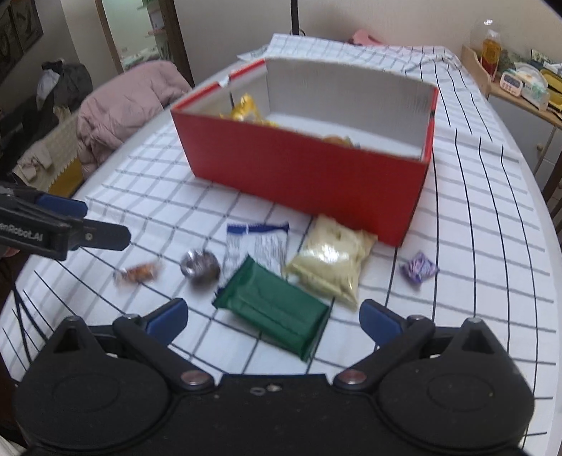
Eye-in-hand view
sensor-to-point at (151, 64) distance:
918 mm
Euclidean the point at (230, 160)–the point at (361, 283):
190 mm
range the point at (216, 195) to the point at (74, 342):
276 mm
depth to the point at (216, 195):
330 mm
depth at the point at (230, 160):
290 mm
